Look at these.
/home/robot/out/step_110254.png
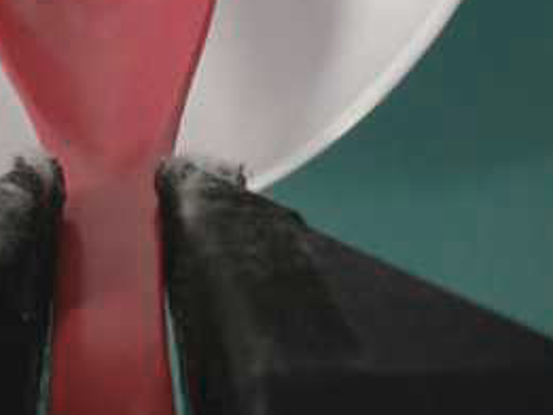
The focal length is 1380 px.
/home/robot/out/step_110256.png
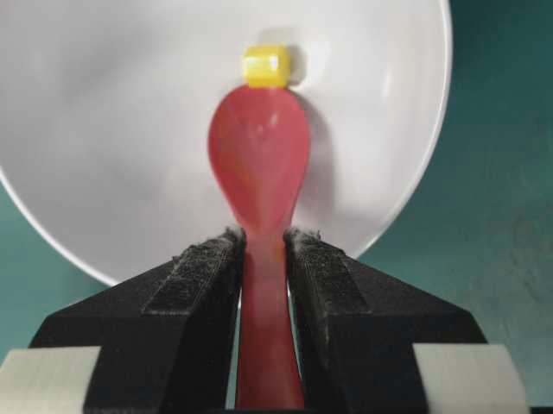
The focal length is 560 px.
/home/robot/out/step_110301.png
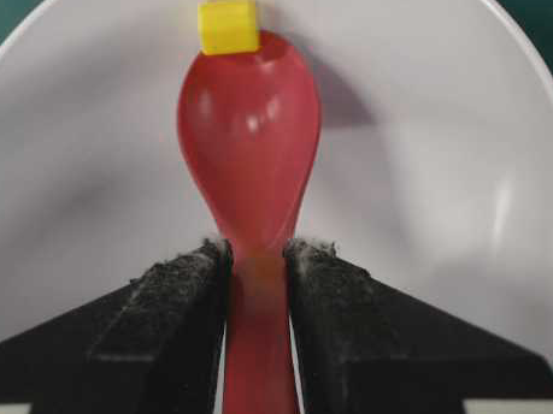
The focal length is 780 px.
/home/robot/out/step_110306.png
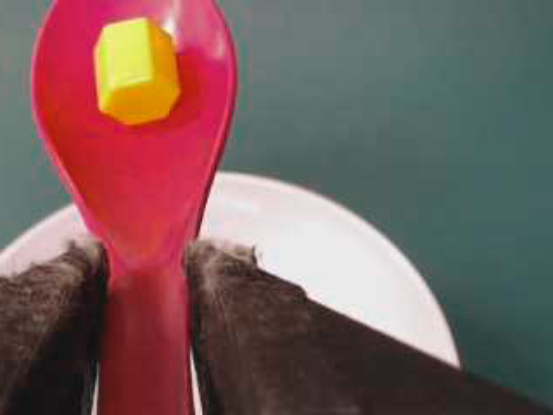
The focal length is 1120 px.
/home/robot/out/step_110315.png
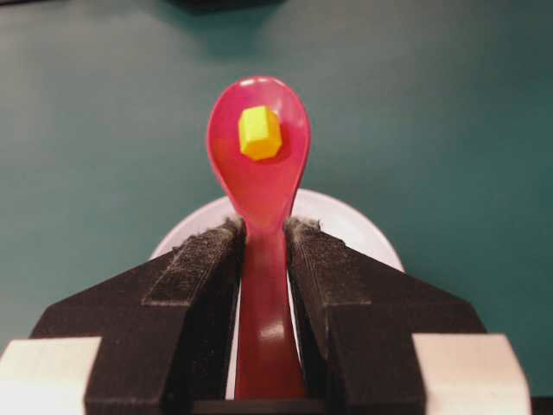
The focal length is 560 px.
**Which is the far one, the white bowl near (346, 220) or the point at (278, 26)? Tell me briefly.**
The point at (278, 26) sits farther back.

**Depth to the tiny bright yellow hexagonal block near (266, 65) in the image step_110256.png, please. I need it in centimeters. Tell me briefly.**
21 cm from the camera.

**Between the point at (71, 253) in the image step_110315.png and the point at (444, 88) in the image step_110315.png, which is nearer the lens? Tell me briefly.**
It's the point at (71, 253) in the image step_110315.png.

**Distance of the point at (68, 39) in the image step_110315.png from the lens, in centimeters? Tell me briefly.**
It's 55 cm away.

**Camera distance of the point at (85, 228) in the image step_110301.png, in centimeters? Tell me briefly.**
Around 23 cm.

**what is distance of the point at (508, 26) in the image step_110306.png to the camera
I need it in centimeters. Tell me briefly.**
It's roughly 46 cm from the lens.

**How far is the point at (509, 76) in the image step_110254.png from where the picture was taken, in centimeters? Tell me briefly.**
The camera is 25 cm from the point at (509, 76) in the image step_110254.png.

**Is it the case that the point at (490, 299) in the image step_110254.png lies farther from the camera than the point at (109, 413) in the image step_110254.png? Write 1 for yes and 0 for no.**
1

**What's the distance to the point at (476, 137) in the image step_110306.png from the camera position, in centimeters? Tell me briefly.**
I'd estimate 43 cm.

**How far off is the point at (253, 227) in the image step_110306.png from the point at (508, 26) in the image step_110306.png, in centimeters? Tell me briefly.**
Somewhere around 16 cm.

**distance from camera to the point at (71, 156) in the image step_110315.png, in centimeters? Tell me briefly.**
About 46 cm.

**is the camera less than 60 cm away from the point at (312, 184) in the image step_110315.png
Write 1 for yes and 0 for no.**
1

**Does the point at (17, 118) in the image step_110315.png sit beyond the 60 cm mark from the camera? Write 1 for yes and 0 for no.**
0

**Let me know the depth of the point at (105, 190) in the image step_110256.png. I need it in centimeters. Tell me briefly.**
Approximately 21 cm.

